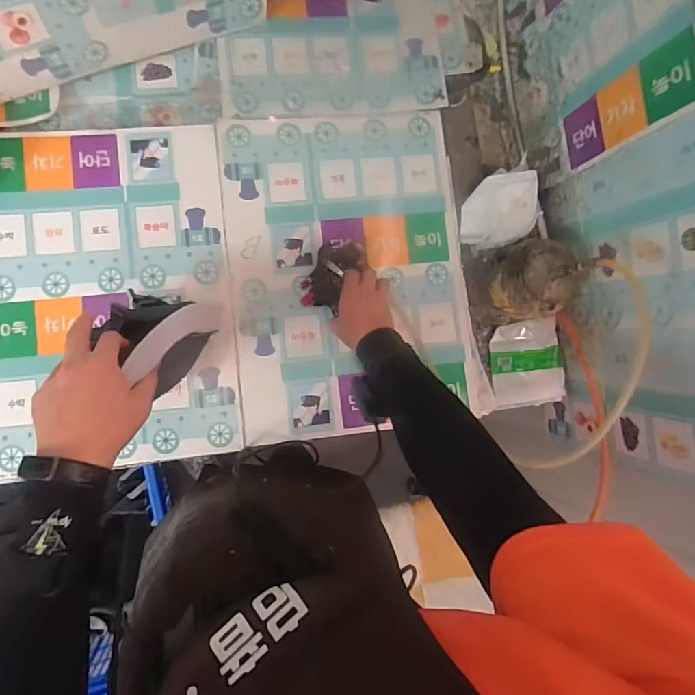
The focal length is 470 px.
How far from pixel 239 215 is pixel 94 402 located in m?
0.443

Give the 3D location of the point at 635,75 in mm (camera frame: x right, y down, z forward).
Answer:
(376, -365, 648)

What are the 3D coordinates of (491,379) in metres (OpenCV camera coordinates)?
(0.238, 0.052, 0.835)

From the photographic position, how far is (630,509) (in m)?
0.759

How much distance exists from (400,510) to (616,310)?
661mm

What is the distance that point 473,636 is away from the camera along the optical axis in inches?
12.06

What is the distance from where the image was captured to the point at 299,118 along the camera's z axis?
0.757 metres

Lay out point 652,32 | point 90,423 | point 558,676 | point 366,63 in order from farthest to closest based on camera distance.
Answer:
1. point 366,63
2. point 652,32
3. point 90,423
4. point 558,676

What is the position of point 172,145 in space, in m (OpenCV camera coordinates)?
(-0.291, -0.335, 0.719)

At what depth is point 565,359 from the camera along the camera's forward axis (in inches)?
34.45

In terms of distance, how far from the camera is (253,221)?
29.36 inches

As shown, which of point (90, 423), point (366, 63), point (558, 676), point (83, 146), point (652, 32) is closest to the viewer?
point (558, 676)

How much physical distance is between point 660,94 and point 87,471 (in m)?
0.781

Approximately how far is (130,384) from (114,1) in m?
0.585

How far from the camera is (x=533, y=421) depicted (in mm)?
956

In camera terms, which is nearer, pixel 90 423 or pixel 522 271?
pixel 90 423

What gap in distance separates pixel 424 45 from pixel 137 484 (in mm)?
1241

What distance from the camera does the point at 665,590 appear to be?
0.312m

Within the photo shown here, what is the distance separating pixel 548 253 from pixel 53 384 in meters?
0.667

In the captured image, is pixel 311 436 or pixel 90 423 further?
pixel 311 436

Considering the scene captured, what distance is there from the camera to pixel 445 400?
549 mm

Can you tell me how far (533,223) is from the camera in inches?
31.98

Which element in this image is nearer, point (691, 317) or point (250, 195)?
point (691, 317)
